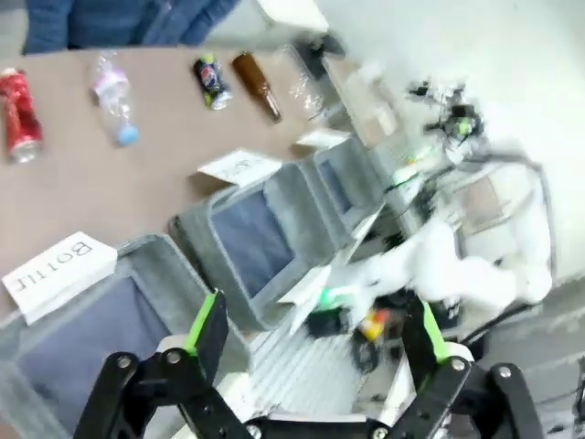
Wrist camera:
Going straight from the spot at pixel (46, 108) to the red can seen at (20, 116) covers 80 millimeters.
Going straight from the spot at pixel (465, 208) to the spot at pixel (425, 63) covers 1383 millimeters.
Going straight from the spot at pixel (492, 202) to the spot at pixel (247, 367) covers 2499 millimeters.
